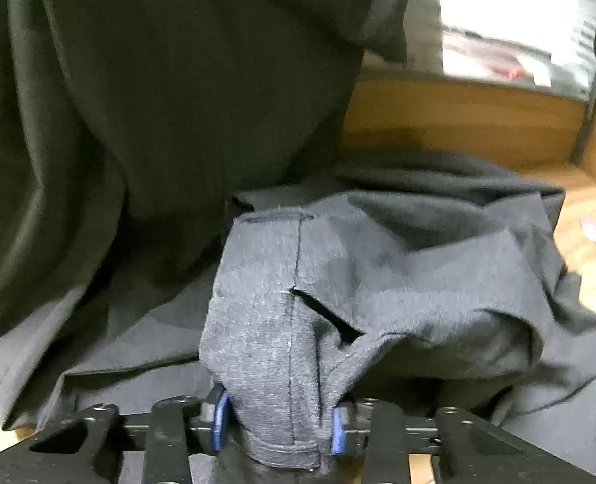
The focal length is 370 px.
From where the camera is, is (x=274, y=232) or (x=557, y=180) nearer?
(x=274, y=232)

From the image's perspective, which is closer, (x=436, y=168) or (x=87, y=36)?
(x=87, y=36)

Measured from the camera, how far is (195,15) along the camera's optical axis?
0.564 feet

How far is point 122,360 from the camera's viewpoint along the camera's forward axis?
0.671 feet

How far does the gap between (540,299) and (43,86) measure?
0.894ft

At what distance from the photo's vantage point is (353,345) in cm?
12.0

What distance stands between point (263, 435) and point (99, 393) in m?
0.141

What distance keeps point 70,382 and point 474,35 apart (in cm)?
48.2

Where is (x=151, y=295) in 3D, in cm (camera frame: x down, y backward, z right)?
(3.7, -25.3, -10.5)

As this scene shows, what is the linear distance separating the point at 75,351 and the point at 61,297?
38 mm

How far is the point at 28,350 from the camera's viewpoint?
187 mm

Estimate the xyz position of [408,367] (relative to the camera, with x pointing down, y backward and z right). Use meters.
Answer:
(0.047, -0.132, 0.043)

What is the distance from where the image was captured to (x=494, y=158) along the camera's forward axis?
0.435m

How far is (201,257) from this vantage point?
270mm

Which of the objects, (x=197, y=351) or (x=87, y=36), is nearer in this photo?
(x=87, y=36)

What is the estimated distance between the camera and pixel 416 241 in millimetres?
237

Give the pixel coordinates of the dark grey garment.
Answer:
(408,286)

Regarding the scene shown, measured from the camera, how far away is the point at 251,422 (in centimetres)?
10.7
